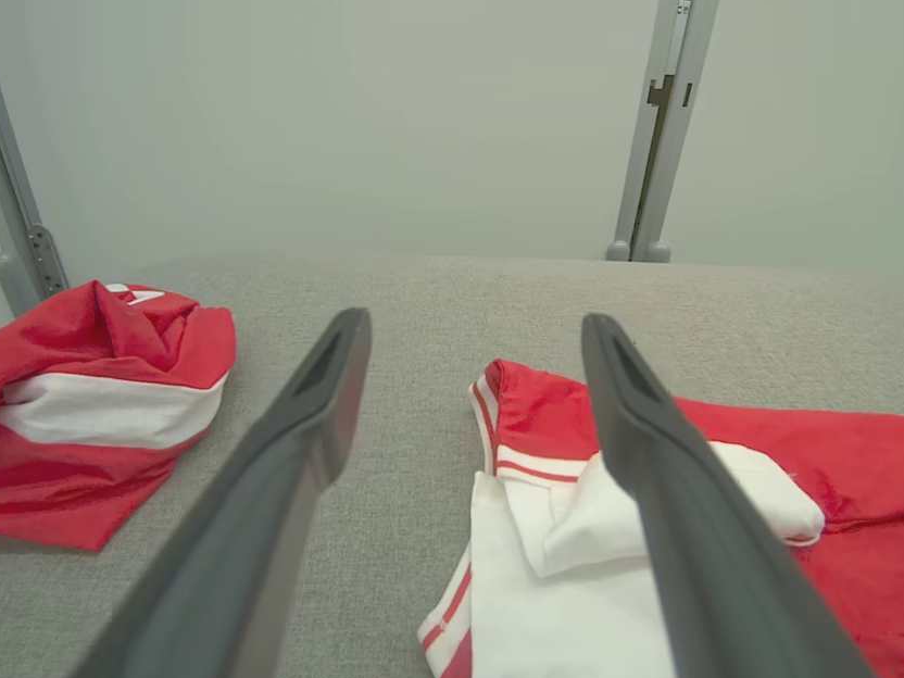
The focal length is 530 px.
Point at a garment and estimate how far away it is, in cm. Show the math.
Position in the image: (75, 398)
Opposite edges: (42, 543), (90, 283)
Span in the image = √((90 − 42)² + (543 − 283)²) = 264 px
True span ≈ 12.3 cm
Distance = focal length × true span ÷ span in the image = 530 × 12.3 ÷ 264 = 24.7 cm
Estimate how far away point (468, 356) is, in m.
0.367
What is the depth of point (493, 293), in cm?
45.0
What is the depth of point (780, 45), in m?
0.764
